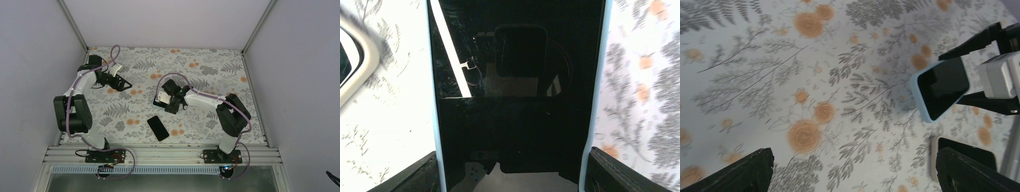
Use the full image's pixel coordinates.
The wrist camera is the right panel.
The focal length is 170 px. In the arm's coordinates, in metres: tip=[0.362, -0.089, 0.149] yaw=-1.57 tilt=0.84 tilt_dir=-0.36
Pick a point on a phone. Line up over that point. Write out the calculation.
Phone: pixel (944, 82)
Going straight down, the gripper lands at: (814, 157)
Error right in the picture ≈ 0.189 m
Error up in the picture ≈ 0.110 m
Picture right, in the arm's axes = (cos(yaw), sin(yaw)) = (cos(-1.57), sin(-1.57)) = (0.001, -1.000)
Picture up, in the arm's axes = (-sin(yaw), cos(yaw)) = (1.000, 0.001)
Move = error right * picture right + error up * picture up = 0.189 * (0.001, -1.000) + 0.110 * (1.000, 0.001) = (0.110, -0.189) m
Target = tip + move = (0.362, -0.089) + (0.110, -0.189) = (0.472, -0.278) m
Distance to move = sqrt(0.110^2 + (-0.189)^2) = 0.219 m
Lined up to begin with (within 0.02 m)? 0.219 >= 0.02, so no
